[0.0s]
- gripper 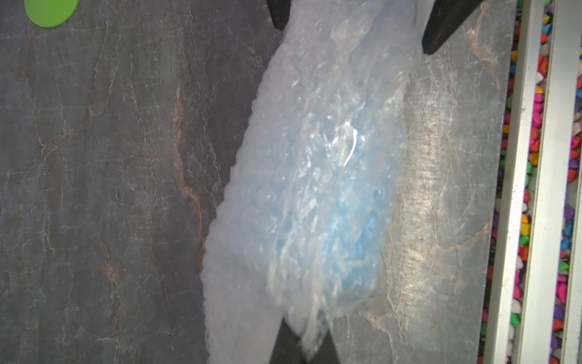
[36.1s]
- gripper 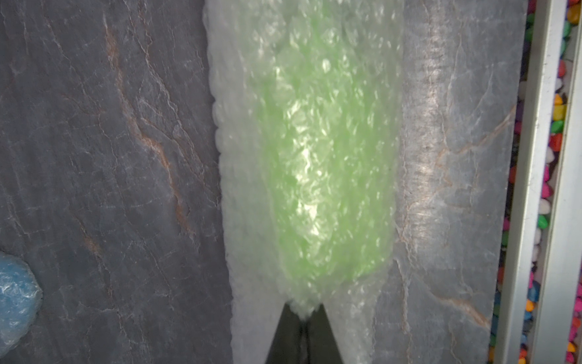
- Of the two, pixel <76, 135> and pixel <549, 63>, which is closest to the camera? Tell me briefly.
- Pixel <549, 63> is nearer.
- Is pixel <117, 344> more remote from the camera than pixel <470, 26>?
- Yep.
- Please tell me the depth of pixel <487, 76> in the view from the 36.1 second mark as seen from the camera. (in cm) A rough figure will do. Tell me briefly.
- The camera is 14 cm from pixel <487, 76> in the view from the 36.1 second mark.
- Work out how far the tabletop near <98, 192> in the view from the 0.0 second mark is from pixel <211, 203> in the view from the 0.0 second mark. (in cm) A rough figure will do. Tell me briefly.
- Close to 13 cm.
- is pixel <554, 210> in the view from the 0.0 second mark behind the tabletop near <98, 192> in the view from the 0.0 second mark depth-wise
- Nope.
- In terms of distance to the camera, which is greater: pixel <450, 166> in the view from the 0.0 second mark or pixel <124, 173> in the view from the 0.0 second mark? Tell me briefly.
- Pixel <124, 173> in the view from the 0.0 second mark.
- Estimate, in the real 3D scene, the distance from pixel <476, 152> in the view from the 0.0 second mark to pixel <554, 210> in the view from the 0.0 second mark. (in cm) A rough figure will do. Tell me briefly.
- It's about 7 cm.
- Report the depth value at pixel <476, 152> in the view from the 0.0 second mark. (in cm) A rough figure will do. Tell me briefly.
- Its depth is about 18 cm.
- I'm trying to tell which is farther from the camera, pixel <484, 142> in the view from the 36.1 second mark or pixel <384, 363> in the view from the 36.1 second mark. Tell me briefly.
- Pixel <384, 363> in the view from the 36.1 second mark is further.
